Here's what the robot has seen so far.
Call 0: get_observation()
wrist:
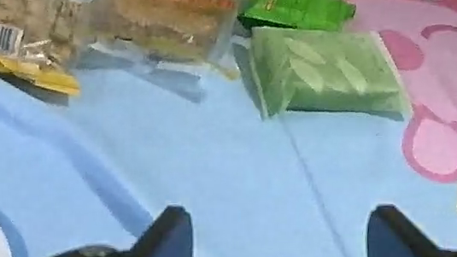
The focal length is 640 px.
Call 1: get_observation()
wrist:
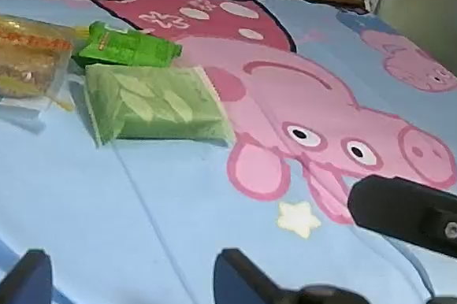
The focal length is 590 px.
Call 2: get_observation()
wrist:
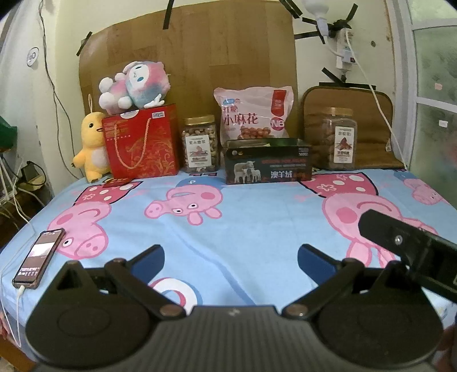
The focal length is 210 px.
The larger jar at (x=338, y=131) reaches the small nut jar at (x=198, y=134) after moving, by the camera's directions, 363 millimeters to the left, 6 millimeters down and 58 millimeters forward.
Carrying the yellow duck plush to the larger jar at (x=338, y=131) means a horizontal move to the right in the frame.
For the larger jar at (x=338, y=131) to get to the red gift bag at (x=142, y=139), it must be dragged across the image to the left.
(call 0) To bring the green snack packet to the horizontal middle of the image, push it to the left.
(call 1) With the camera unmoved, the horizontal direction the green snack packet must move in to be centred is right.
